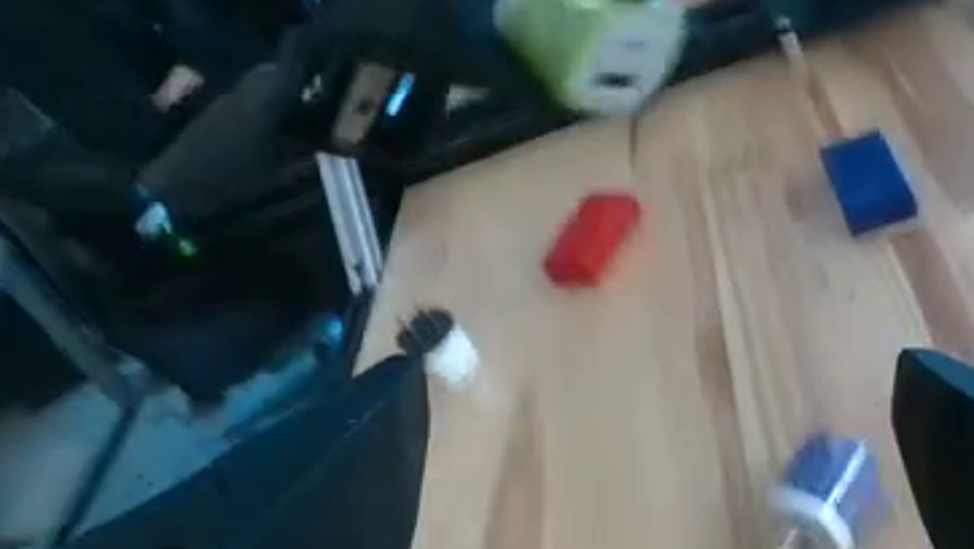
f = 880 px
Q: After a 20 cm push forward along its pointing axis, is the end effector still shy of the red plug-like block at <598, 230>? Yes or no?
A: yes
Q: left/right distance from the fingertips to the red plug-like block at <598, 230>
A: left 1.0 cm
Q: Is the blue plug at <867, 181> to the gripper's left or to its right?
A: right
